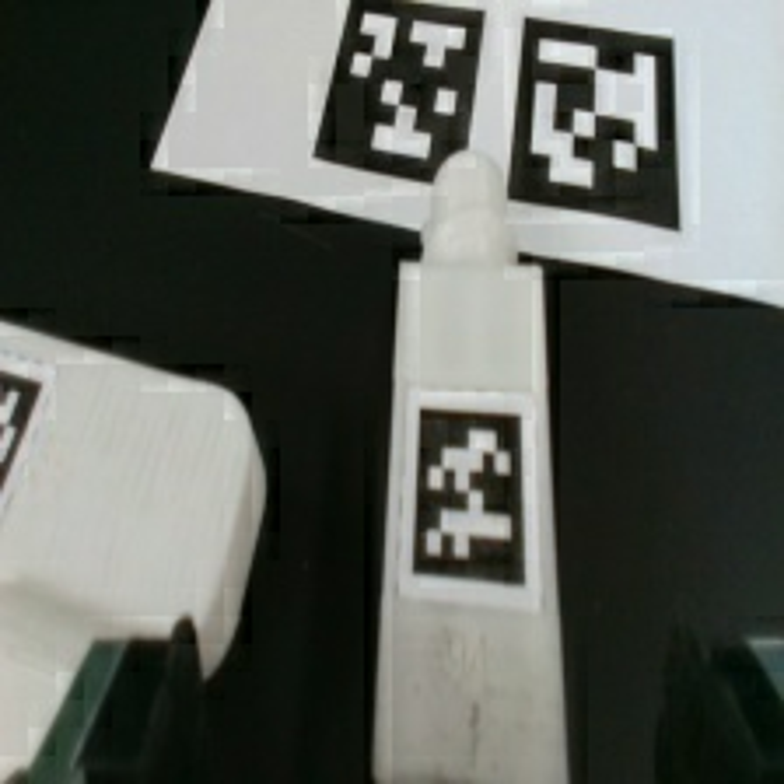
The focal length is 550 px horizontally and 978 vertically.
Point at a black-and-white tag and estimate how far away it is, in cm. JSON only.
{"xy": [593, 131], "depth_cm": 16.9}
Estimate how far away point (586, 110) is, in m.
0.172
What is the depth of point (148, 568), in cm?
11.1
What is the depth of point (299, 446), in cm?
14.2
